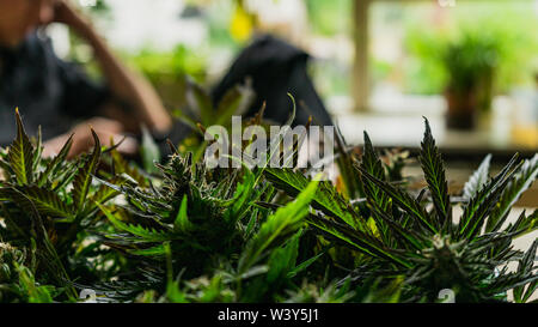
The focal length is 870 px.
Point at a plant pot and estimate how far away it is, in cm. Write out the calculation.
Pixel: (462, 109)
Edges: (458, 91), (464, 128)
Span in the image = √((464 - 458)² + (128 - 91)²) = 37 px
True span ≈ 10.7 cm
Depth = focal length · true span / span in the image = 870 · 10.7 / 37 = 251.6 cm
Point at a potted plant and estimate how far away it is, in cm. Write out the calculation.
Pixel: (469, 79)
Edges: (463, 128), (475, 36)
Span in the image = √((475 - 463)² + (128 - 36)²) = 93 px
True span ≈ 26.5 cm
Depth = focal length · true span / span in the image = 870 · 26.5 / 93 = 247.9 cm
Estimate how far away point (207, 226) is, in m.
0.898
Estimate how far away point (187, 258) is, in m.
0.905
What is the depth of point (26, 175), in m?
0.938
